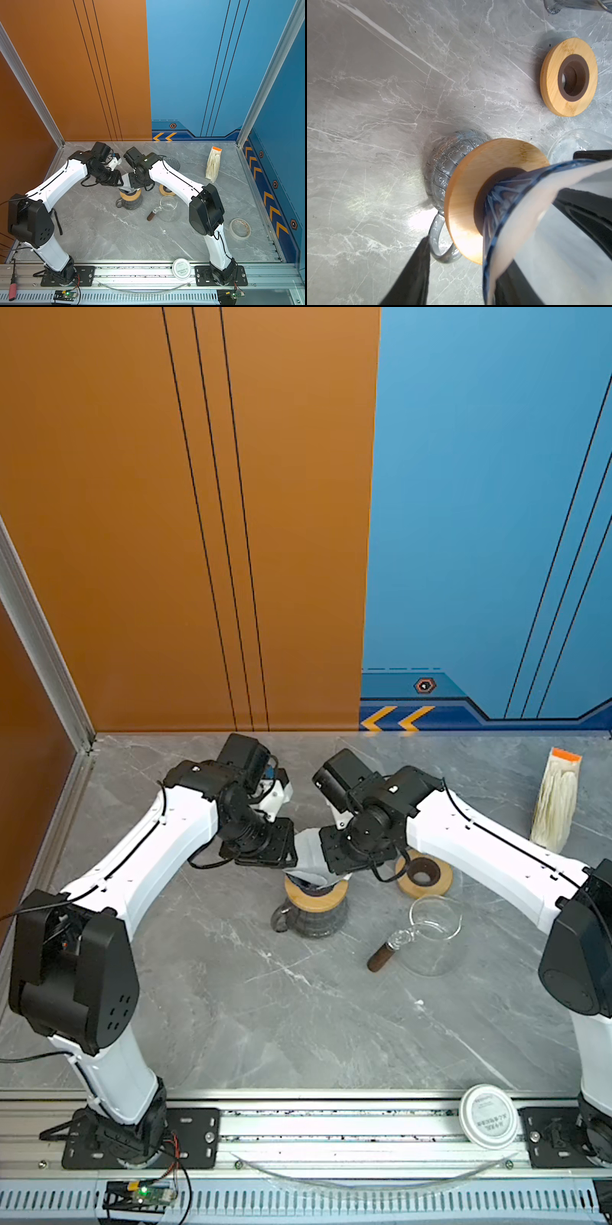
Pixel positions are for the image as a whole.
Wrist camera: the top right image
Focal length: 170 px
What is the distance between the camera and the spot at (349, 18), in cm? Approximately 17.2 cm
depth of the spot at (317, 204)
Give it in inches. Approximately 7.6 in
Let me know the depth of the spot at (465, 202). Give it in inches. Approximately 4.9 in
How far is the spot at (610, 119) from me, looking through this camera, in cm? Approximately 31.8 cm
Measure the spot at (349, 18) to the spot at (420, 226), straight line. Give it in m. Approximately 0.237 m
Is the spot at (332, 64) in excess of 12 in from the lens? No
